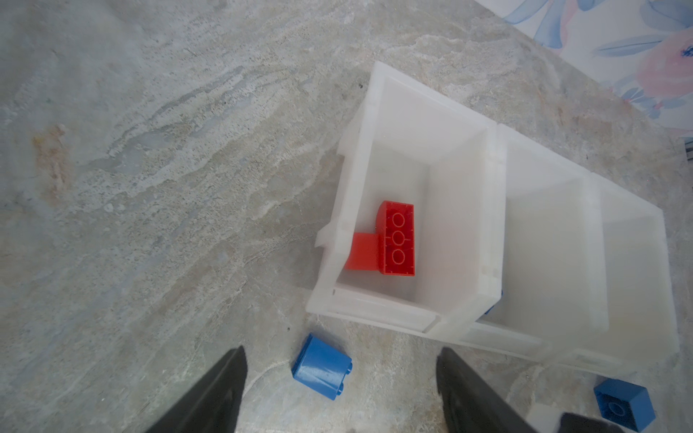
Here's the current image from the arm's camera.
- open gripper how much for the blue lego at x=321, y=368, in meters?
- About 0.040 m
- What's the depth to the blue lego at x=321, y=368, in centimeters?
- About 19.0 cm
